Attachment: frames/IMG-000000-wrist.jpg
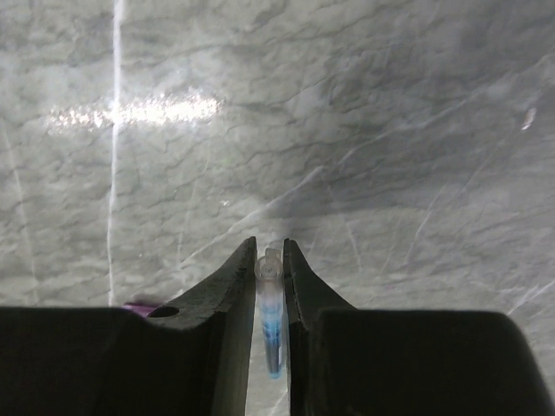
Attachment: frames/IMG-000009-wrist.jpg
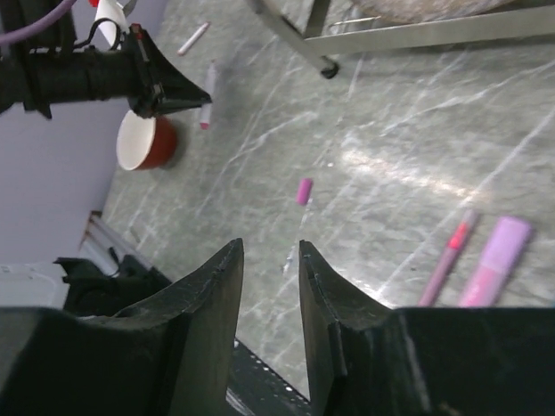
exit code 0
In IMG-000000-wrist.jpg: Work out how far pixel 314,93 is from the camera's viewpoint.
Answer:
About 129 millimeters
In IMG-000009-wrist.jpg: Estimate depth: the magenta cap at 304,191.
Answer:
About 423 millimeters
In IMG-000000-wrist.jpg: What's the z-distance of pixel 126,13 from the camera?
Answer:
About 114 millimeters
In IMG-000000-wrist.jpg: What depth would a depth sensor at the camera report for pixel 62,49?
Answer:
About 121 millimeters
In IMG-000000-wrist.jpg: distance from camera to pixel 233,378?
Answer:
About 84 millimeters
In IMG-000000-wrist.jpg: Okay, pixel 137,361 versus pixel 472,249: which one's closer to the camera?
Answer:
Pixel 137,361
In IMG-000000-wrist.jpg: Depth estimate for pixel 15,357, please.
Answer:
About 32 millimeters
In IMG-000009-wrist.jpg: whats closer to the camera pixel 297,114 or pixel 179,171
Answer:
Pixel 297,114
